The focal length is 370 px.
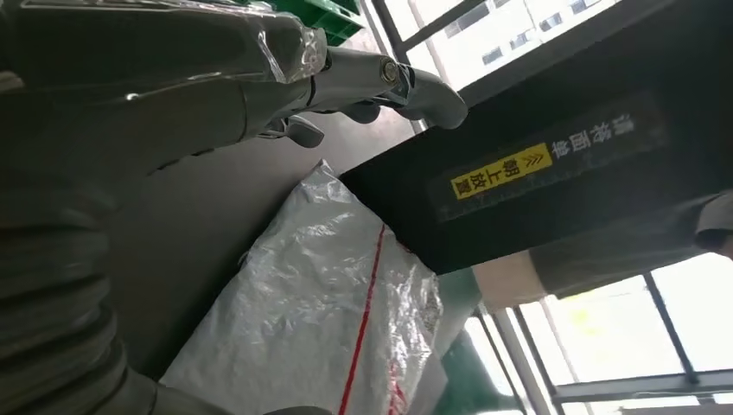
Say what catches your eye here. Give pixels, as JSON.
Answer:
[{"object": "package", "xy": [321, 321]}]

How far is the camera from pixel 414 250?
0.37 m
